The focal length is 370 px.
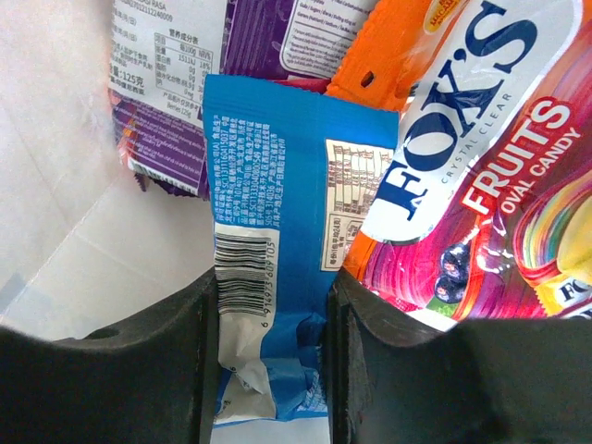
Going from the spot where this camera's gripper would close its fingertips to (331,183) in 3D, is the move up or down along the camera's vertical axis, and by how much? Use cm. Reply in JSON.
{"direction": "up", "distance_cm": 2.8}

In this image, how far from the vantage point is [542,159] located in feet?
0.410

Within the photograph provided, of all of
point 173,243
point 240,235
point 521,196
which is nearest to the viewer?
point 240,235

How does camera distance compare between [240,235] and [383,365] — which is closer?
[383,365]

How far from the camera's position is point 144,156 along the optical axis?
0.140 meters

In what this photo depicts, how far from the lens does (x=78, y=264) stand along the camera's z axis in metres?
0.170

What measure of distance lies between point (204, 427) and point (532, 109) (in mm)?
138

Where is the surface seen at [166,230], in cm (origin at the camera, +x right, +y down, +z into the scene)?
(-6.3, 0.3, 17.5)

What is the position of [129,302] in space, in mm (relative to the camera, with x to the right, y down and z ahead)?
(-78, 35, 168)

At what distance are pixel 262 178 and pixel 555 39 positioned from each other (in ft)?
0.319

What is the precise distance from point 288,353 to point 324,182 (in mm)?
59

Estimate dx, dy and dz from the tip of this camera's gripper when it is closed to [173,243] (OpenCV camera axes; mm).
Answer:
(-51, -8, 25)

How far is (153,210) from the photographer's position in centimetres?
17.7

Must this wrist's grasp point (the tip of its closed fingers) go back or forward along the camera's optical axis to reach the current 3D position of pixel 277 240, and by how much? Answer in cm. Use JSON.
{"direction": "back", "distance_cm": 4.3}

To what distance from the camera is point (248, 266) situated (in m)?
0.110

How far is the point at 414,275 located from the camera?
0.146m

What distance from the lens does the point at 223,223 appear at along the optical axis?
103mm

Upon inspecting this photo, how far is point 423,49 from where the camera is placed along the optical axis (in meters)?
0.119

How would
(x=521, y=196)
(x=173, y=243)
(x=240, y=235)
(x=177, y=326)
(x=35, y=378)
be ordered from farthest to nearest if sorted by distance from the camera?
1. (x=173, y=243)
2. (x=521, y=196)
3. (x=240, y=235)
4. (x=177, y=326)
5. (x=35, y=378)

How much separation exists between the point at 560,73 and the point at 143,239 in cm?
17.7

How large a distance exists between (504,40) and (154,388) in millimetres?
131

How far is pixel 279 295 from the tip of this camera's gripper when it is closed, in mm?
35

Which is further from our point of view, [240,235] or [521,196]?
[521,196]

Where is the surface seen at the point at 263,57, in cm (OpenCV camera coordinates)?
(-1.1, -5.4, 11.6)

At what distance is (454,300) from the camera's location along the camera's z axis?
0.146 metres

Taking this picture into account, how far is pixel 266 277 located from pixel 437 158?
2.93 inches

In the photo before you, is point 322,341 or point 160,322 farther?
point 322,341
